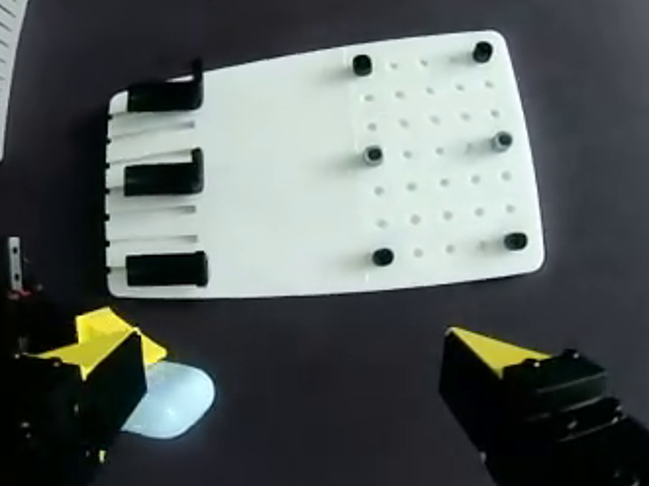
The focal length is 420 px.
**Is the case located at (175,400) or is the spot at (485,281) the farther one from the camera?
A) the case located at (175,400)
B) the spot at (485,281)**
B

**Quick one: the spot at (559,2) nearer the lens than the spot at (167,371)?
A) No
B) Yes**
A

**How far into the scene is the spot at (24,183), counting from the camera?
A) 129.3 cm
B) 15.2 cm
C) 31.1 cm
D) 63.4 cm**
C

